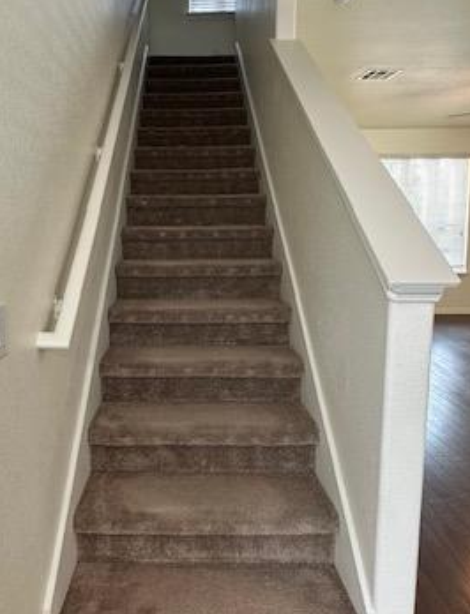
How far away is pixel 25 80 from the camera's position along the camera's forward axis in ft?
3.82

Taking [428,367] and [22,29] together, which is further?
[428,367]

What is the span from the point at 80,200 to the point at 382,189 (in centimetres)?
101

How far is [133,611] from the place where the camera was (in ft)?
5.18

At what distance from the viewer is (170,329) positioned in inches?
96.3

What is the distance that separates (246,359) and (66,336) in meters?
1.10

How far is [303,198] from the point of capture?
2277mm

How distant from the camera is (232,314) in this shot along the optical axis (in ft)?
7.99

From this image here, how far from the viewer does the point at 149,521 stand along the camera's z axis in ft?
5.66

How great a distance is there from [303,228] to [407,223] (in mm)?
805

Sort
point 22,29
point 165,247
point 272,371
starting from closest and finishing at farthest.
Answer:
point 22,29
point 272,371
point 165,247

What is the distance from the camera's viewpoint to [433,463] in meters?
3.00

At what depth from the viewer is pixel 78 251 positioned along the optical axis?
1494 mm

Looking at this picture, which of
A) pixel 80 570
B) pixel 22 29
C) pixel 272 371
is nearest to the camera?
pixel 22 29

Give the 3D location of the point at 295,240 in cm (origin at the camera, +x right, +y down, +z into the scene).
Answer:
(27, -32, 243)

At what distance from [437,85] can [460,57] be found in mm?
900

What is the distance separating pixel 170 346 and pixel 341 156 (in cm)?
116

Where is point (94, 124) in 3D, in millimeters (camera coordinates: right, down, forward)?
(-582, -758, 2030)

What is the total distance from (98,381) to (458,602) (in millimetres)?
1504

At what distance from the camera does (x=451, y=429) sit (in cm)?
348

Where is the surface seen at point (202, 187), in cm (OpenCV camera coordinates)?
(-22, -79, 332)

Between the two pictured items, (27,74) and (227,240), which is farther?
(227,240)

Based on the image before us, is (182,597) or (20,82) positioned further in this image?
(182,597)
